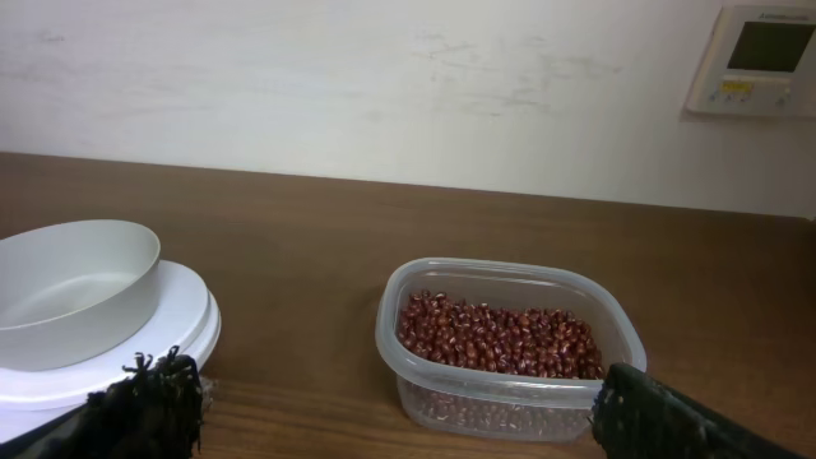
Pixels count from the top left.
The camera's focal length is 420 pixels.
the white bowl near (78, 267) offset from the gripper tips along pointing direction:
20 centimetres
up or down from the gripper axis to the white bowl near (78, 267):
down
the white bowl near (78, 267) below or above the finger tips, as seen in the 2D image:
above
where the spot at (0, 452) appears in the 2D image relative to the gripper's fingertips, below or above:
below
